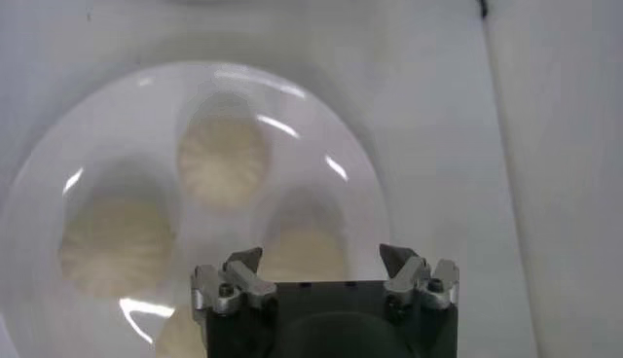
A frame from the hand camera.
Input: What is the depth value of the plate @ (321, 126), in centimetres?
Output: 31.6 centimetres
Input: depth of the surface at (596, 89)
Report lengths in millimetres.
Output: 300 millimetres
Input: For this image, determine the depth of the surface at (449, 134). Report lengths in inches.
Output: 14.4 inches
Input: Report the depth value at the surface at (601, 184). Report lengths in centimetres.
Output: 30.4 centimetres
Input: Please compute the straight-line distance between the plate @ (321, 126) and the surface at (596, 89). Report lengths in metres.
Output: 0.262 metres
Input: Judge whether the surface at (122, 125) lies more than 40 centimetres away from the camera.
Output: No
